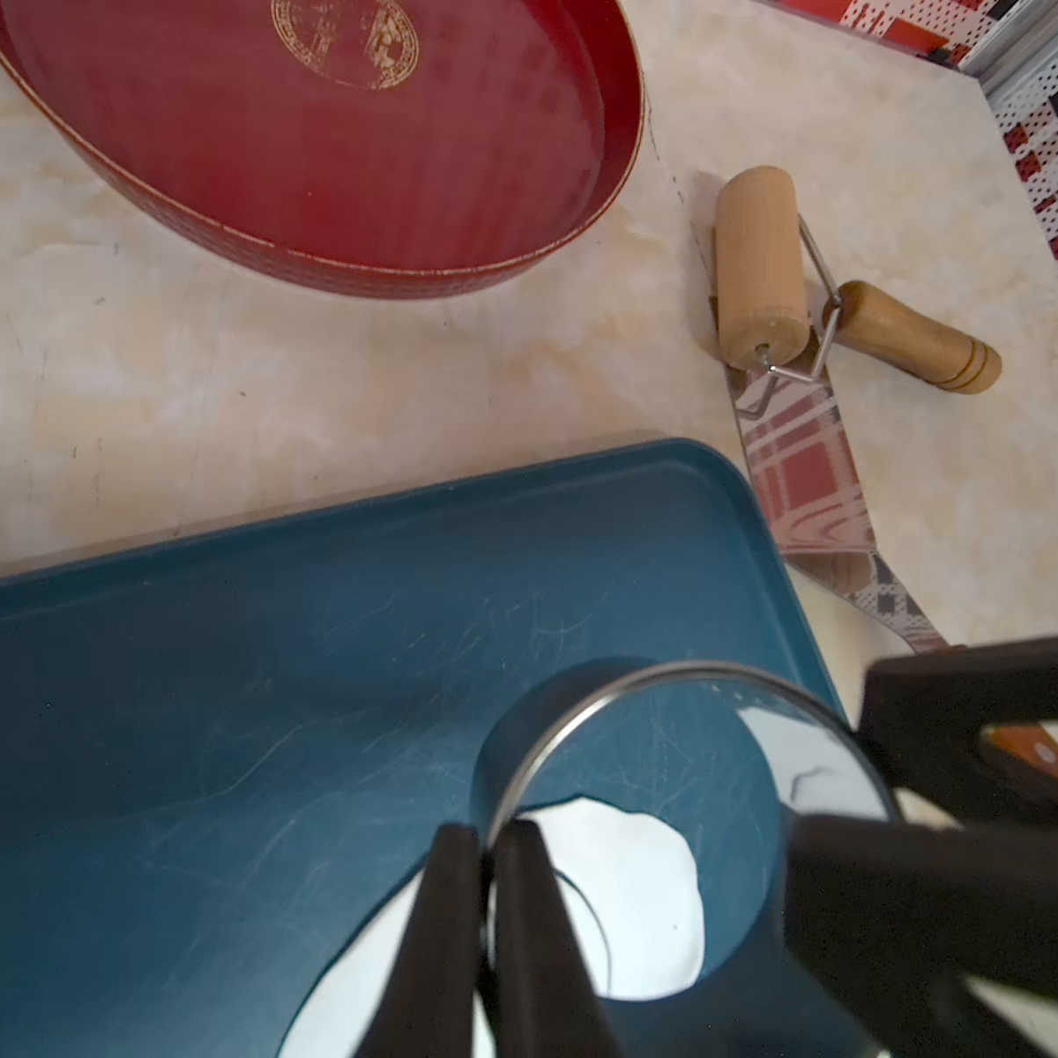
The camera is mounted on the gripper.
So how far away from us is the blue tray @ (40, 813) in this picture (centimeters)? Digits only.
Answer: 16.6
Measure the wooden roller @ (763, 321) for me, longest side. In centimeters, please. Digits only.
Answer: 10.1
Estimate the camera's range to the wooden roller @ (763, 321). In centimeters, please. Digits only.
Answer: 28.1
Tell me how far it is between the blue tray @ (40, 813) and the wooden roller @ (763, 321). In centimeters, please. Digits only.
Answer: 32.7
